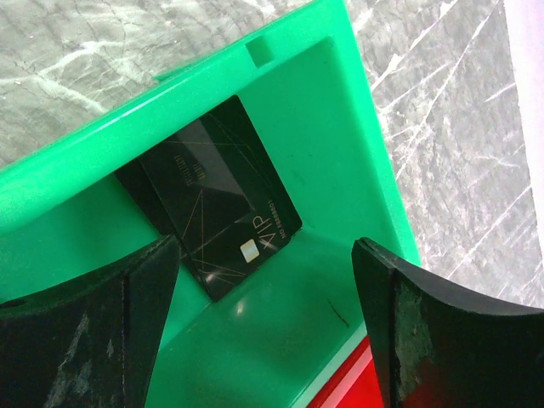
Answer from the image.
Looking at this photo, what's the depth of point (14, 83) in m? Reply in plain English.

The camera is 0.120 meters from point (14, 83).

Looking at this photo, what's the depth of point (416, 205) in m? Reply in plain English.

The camera is 0.283 meters from point (416, 205).

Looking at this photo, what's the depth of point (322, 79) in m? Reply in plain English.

The camera is 0.114 meters from point (322, 79).

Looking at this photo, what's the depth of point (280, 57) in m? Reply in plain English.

The camera is 0.092 meters from point (280, 57).

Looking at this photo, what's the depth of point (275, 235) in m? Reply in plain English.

The camera is 0.188 meters from point (275, 235).

